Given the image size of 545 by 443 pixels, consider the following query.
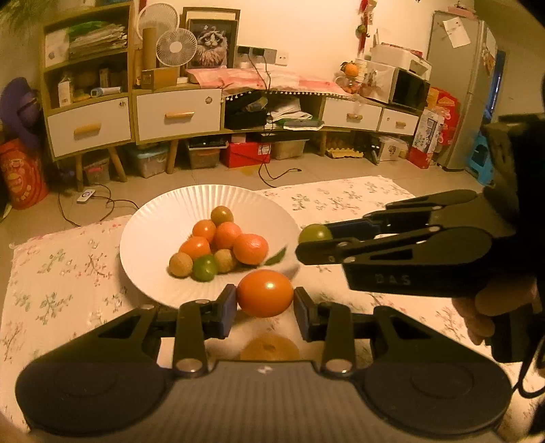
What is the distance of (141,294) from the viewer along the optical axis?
25.0 centimetres

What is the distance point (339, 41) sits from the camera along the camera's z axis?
1222mm

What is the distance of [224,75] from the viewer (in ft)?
3.11

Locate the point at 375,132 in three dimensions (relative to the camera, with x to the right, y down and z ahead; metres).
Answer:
(0.748, -0.679, 1.503)

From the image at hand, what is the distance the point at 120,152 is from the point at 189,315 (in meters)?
1.17

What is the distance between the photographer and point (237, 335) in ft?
0.77

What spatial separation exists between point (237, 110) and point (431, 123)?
145.2 centimetres

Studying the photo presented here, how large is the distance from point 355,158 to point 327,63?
0.66 metres

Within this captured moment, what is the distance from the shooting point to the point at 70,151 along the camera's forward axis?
78.4 centimetres

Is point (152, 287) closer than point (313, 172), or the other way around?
point (152, 287)

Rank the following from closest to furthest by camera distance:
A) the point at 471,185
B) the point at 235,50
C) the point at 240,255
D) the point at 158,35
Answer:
the point at 240,255 → the point at 158,35 → the point at 235,50 → the point at 471,185

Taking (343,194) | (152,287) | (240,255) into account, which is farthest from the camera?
(343,194)

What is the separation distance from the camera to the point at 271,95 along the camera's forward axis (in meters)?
1.11

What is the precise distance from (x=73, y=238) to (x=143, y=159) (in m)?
0.83

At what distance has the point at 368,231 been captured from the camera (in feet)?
0.63

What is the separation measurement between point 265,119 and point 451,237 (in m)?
1.13

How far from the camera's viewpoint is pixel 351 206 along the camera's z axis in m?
0.44

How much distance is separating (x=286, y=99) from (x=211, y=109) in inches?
16.22

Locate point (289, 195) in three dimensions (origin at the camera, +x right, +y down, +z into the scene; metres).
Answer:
(0.043, -0.066, 0.441)

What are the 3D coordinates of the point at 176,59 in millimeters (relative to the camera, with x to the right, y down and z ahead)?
(-386, -762, 868)

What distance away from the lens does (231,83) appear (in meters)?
0.94

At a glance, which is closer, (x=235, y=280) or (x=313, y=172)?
(x=235, y=280)

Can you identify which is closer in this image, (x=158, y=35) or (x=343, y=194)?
(x=343, y=194)
